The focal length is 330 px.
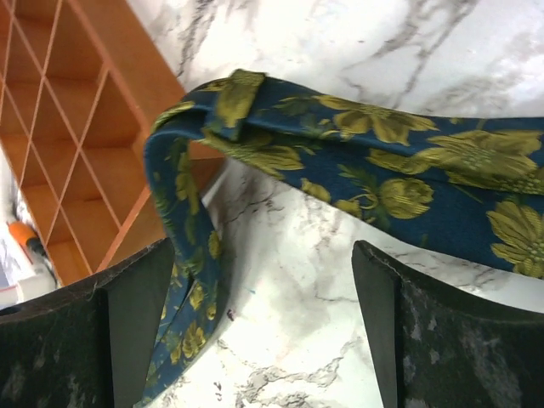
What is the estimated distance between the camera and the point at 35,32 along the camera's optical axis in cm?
31.8

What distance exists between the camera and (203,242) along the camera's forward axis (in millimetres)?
215

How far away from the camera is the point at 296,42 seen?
18.7 centimetres

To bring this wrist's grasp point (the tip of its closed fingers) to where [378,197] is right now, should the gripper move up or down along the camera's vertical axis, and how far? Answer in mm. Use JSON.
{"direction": "up", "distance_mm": 23}

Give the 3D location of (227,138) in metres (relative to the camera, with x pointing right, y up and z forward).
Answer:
(-0.021, 0.030, 0.147)

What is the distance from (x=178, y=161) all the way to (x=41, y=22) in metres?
0.28

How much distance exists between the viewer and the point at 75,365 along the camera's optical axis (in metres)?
0.08

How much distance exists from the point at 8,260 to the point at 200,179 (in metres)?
0.69

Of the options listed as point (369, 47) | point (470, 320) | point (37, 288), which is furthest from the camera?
point (37, 288)

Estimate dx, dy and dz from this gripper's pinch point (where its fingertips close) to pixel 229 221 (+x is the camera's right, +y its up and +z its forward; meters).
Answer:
(-0.027, 0.008, 0.098)

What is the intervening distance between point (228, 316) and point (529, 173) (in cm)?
22.2

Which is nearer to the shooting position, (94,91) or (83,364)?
(83,364)

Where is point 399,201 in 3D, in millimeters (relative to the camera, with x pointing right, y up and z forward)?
(55, 2, 147)

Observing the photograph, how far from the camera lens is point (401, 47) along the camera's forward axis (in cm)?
15.4

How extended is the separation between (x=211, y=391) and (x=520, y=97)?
1.033 ft

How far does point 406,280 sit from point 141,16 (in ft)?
0.95

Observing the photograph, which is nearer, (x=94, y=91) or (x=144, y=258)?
(x=144, y=258)

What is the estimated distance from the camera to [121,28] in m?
0.25

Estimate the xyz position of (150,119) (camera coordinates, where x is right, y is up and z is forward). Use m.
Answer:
(-0.079, 0.055, 0.211)

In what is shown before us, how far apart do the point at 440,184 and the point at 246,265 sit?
0.15 meters

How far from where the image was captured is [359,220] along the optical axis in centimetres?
18.3

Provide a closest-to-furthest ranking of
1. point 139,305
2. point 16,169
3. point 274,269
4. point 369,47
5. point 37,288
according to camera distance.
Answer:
point 139,305
point 369,47
point 274,269
point 16,169
point 37,288

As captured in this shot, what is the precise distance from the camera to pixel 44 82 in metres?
0.29

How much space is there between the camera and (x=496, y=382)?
0.06 m

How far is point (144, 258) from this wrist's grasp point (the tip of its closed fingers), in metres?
0.05

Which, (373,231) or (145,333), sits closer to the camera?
(145,333)

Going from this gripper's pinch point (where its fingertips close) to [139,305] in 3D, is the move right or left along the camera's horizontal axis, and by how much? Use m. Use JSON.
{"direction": "left", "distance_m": 0.040}
